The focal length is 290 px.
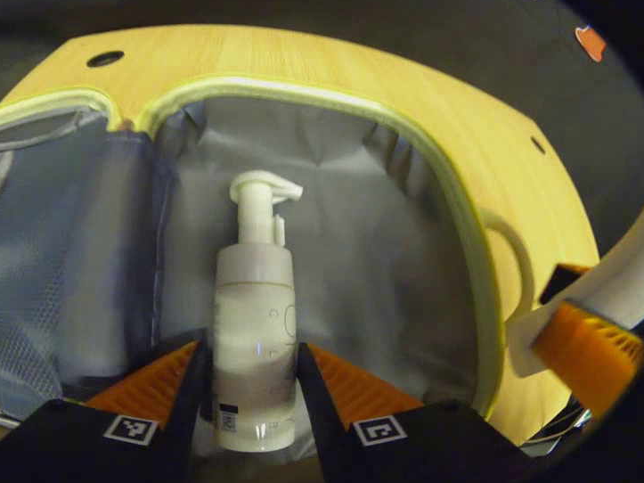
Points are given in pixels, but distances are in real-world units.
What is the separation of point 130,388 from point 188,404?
0.023 meters

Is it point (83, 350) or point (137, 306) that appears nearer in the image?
point (83, 350)

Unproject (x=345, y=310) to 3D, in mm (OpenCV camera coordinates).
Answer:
(16, 48, 171)

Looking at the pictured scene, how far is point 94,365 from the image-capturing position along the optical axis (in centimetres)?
7.5

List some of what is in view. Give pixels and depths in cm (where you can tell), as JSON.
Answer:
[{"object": "open suitcase", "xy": [466, 222]}, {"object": "pump bottle", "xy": [254, 328], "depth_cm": 11.9}]

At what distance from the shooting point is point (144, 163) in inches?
4.81

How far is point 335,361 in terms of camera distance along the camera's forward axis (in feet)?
0.407

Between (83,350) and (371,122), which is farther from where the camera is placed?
(371,122)

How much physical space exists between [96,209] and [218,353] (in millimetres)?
96

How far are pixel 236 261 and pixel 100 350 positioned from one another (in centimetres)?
7.8

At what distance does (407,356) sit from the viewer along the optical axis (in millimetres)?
168

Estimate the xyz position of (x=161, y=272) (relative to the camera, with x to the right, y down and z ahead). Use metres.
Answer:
(-0.088, 0.020, 0.139)

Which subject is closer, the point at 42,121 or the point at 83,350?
the point at 83,350

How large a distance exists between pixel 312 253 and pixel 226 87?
137mm

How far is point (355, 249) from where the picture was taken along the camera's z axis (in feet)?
0.629

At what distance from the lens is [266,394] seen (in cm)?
10.9

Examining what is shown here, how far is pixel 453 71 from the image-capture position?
0.459m

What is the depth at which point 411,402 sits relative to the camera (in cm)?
8.9
